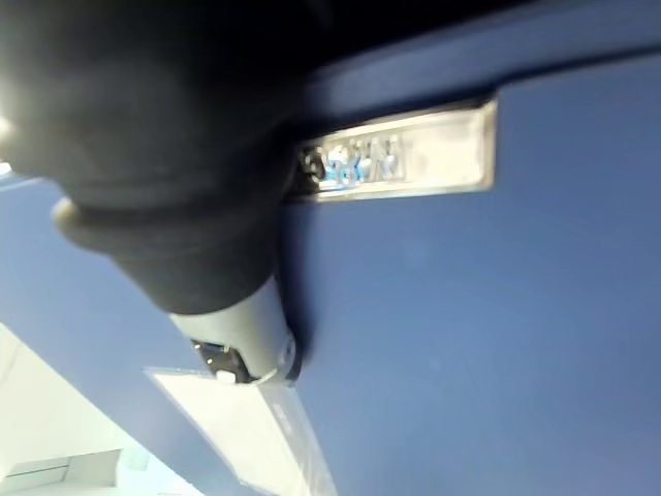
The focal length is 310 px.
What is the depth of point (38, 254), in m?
0.083
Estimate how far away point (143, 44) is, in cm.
4.8
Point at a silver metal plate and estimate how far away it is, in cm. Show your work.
Location: (437, 152)
Edges: (390, 118), (395, 196)
Apparent span = √((395 - 390)² + (196 - 118)²) = 78 px
Actual span ≈ 2.2 cm
Distance from the camera = focal length · actual span / apparent span = 310 · 2.2 / 78 = 8.7 cm
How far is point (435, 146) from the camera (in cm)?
8.0
